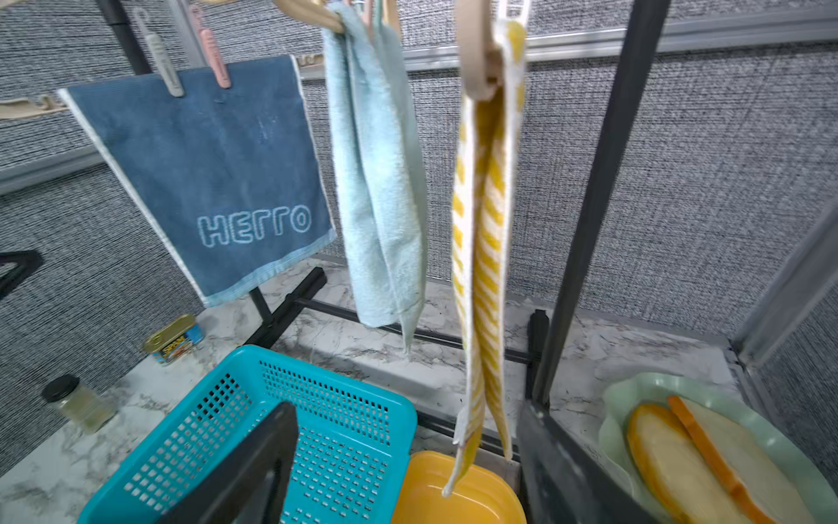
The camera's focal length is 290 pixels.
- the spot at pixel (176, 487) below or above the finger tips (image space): below
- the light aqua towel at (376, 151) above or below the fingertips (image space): above
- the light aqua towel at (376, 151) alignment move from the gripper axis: left 2.7 cm, up 5.3 cm
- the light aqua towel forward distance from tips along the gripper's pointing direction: 17.4 cm
